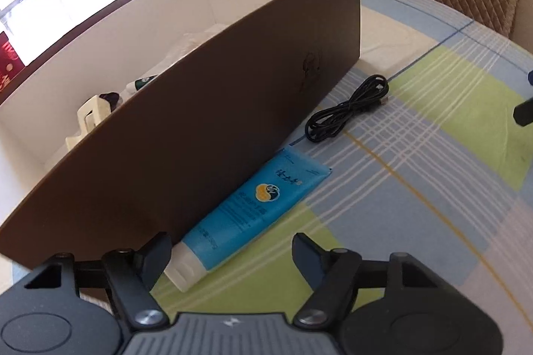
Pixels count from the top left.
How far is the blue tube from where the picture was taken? The range from the camera to the blue tube is 0.19m.
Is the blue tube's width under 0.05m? Yes
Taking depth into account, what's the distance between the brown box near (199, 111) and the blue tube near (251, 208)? The distance from the brown box to the blue tube is 0.08m.
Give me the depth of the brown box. From the lens, the brown box is about 0.14m away.
